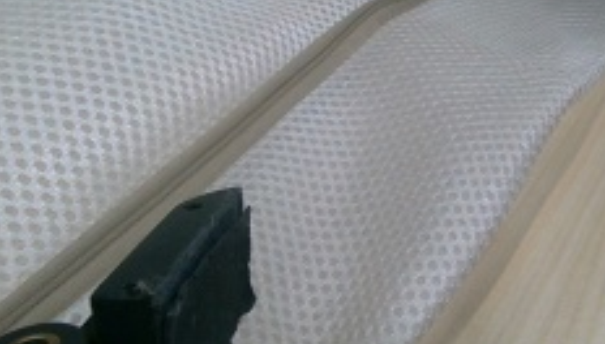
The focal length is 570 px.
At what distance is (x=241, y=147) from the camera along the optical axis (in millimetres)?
188

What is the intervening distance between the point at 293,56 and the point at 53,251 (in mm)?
103

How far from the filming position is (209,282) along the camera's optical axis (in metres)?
0.084

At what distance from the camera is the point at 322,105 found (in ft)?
0.659

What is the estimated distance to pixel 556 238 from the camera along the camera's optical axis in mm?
173

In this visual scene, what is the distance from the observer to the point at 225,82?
201mm

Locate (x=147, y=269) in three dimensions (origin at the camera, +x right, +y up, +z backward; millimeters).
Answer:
(-20, -13, -77)

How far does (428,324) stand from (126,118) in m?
0.111

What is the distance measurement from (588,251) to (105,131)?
155mm

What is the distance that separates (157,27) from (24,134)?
0.191 ft

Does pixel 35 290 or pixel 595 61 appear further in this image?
pixel 595 61

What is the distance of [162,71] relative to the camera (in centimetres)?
19.8

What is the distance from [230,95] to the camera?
199mm

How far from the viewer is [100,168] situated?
177 mm

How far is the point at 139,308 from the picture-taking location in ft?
0.230

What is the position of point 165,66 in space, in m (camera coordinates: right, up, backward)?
(-0.045, 0.035, -0.199)

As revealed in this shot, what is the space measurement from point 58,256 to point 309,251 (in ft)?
0.216

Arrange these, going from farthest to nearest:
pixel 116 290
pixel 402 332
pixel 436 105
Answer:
pixel 436 105 > pixel 402 332 > pixel 116 290

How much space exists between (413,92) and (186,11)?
0.087 meters

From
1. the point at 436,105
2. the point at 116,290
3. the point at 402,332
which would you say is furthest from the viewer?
the point at 436,105

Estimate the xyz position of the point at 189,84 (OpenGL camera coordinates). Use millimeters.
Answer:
(-37, 29, -198)

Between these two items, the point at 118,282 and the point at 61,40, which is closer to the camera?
the point at 118,282

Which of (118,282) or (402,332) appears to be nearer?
(118,282)
